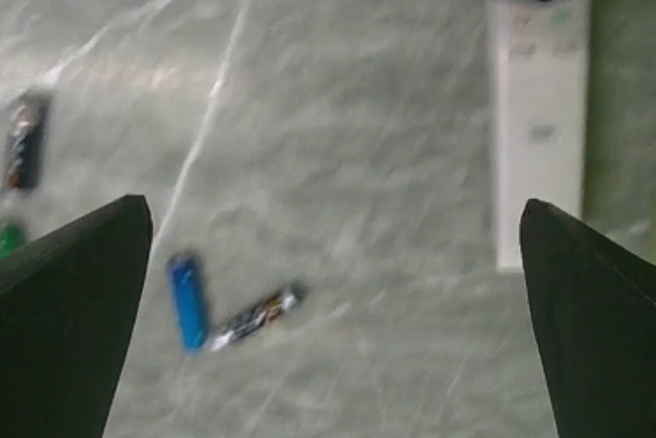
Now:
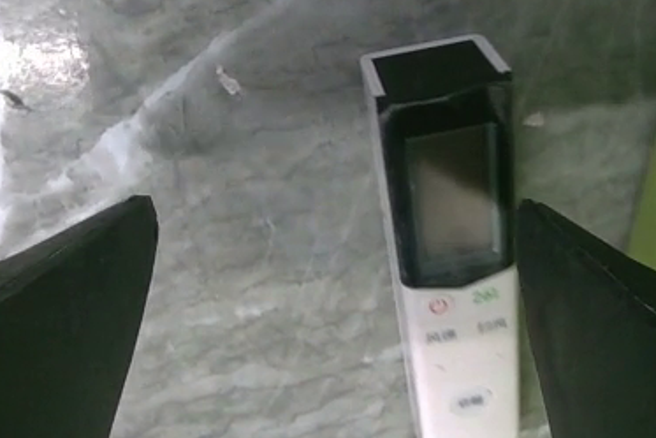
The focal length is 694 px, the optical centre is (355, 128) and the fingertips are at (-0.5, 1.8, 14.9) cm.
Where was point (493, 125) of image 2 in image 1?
out of view
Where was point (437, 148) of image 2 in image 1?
out of view
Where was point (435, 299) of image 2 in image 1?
[521, 12]
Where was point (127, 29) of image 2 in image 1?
out of view
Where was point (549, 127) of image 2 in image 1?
out of view
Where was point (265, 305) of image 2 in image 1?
[384, 43]
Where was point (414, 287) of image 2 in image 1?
out of view
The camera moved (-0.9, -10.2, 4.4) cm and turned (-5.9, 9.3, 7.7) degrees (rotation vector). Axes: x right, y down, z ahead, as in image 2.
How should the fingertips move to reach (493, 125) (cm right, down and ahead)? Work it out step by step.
Same point in image 1: out of view, so can't triangulate
Depth: about 14.4 cm
Right of the camera = (x - centre x) * depth / focal length = (493 - 355) * 14.4 / 694 = 2.9 cm
Down from the camera = (y - centre y) * depth / focal length = (125 - 128) * 14.4 / 694 = -0.1 cm
From the fingertips = (right, down, depth) - fingertips = (2.9, -0.1, 14.4) - (-0.5, 1.8, 14.9) = (3.4, -1.9, -0.5) cm
If I closed now, would that point be between the fingertips? maybe
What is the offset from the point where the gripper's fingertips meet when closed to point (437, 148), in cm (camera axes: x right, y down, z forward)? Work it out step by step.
Same point in image 1: out of view, so can't triangulate
Depth: about 14.4 cm
Right of the camera = (x - centre x) * depth / focal length = (437 - 355) * 14.4 / 694 = 1.7 cm
Down from the camera = (y - centre y) * depth / focal length = (148 - 128) * 14.4 / 694 = 0.4 cm
From the fingertips = (right, down, depth) - fingertips = (1.7, 0.4, 14.4) - (-0.5, 1.8, 14.9) = (2.2, -1.4, -0.5) cm
If I closed now, would that point be between the fingertips? maybe
